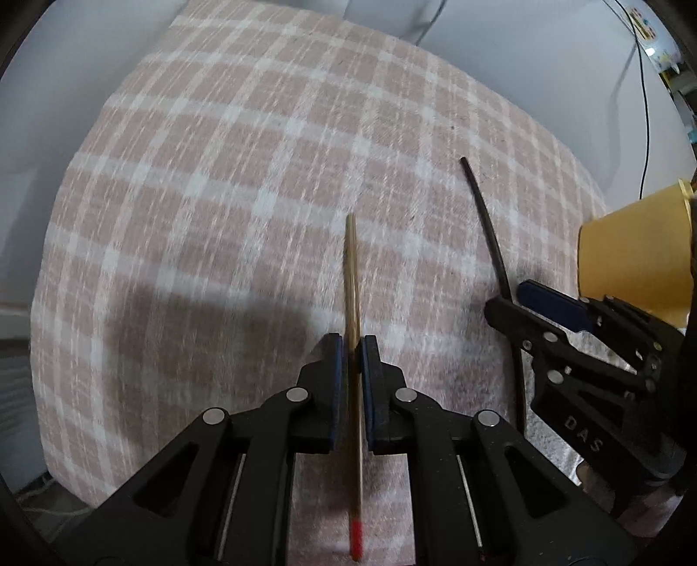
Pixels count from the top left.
1. Determine the additional camera distance of the spot at (566, 323) over the spot at (121, 255).
The spot at (566, 323) is farther by 34 mm.
2. Is the spot at (161, 284) or is the spot at (426, 190) the farther one from the camera?
Farther: the spot at (426, 190)
3. Could you work out the distance between the spot at (212, 79) and the spot at (170, 233)?
It comes to 82 mm.
4. How far back from the lens is the spot at (204, 97)?
The spot at (204, 97) sits about 92 mm away.
5. what is distance of the spot at (170, 233) to the camera
Maybe 84 mm.
6. What distance separates the spot at (426, 190) from the spot at (566, 323)?
107 mm
